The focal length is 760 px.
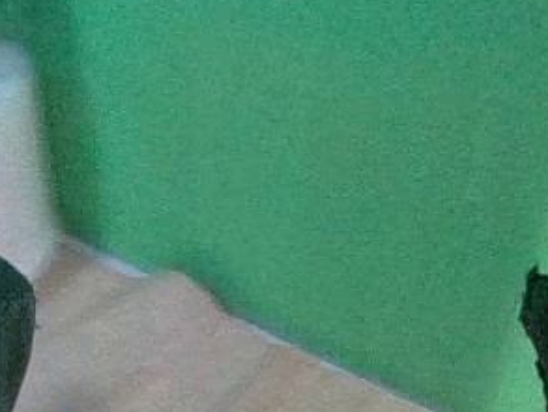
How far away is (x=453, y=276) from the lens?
0.763 ft

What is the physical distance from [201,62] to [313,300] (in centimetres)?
9.1

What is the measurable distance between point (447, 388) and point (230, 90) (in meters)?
0.122

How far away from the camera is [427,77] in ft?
0.687

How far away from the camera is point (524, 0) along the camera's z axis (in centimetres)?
18.7

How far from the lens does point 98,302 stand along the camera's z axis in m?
0.295

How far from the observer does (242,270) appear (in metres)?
0.281

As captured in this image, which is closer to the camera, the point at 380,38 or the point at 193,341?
the point at 380,38

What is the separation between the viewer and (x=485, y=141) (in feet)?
0.684

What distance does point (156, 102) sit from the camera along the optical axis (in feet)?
0.878

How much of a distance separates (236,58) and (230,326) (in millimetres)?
104

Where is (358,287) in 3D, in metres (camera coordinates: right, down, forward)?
(0.028, 0.027, 0.254)

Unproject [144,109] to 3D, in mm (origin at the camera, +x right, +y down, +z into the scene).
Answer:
(-47, -35, 272)

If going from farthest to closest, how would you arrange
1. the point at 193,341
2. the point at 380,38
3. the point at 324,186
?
the point at 193,341, the point at 324,186, the point at 380,38

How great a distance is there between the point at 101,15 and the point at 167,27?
29 mm

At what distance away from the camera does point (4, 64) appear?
0.266 meters

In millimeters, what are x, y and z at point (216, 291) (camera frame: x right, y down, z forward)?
(-23, 33, 294)

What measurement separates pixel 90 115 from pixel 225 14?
8.0 centimetres

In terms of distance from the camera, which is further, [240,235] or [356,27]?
[240,235]

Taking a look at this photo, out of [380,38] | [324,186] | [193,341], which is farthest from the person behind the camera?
[193,341]

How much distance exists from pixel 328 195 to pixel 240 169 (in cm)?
3.4

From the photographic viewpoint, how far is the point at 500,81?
0.653 feet
